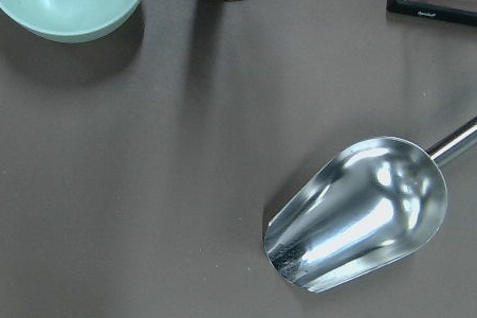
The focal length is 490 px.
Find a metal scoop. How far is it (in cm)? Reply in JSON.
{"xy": [371, 207], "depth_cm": 40.3}
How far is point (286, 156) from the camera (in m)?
0.429
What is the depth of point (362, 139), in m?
0.435
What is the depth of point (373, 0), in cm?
45.3
